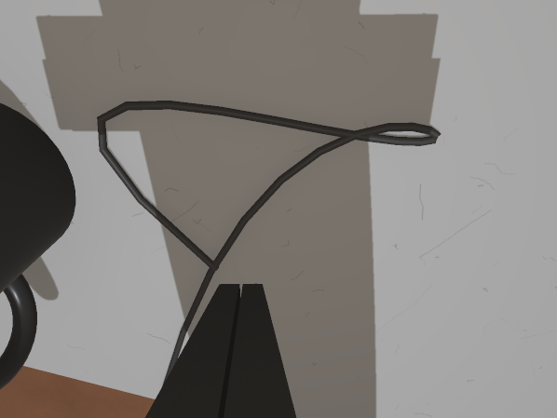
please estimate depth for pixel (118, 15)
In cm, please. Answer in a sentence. From where the picture was taken, pixel (118, 15) is about 14.4cm away.
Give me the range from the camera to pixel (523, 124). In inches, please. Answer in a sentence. In this image, the depth of pixel (523, 124) is roughly 6.4in.
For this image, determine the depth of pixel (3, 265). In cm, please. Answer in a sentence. The camera is separated from pixel (3, 265) by 13.1cm.
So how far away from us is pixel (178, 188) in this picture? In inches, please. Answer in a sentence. From the lens, pixel (178, 188) is about 6.9in away.
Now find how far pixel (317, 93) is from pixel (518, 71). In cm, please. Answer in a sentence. From pixel (518, 71) to pixel (317, 93) it is 8.1cm.
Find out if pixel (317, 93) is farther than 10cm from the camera Yes.
